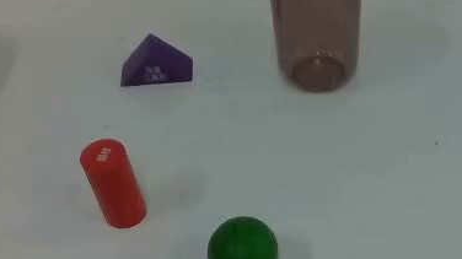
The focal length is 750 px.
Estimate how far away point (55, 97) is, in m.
0.608
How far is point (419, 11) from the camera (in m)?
0.658
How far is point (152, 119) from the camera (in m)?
0.582
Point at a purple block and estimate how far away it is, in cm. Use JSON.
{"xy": [155, 61], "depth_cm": 60.0}
